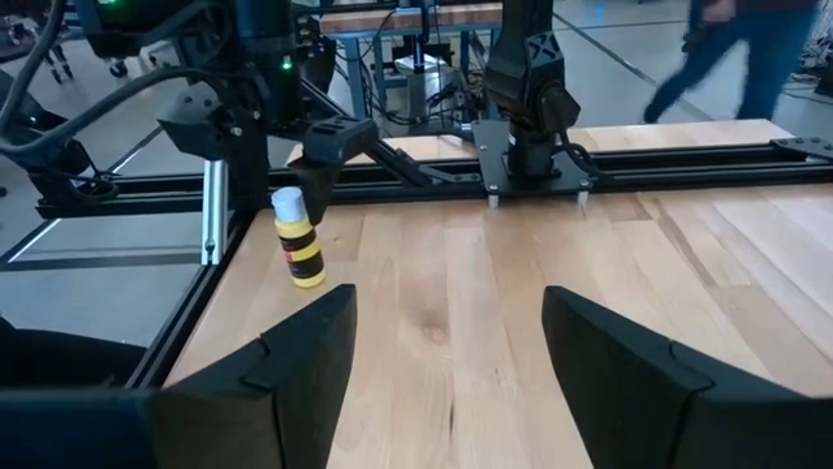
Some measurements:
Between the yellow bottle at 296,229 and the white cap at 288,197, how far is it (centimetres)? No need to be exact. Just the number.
3

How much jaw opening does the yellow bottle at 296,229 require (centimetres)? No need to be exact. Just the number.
3

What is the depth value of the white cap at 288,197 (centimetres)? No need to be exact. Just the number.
37

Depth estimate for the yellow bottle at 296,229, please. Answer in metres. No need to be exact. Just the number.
0.38

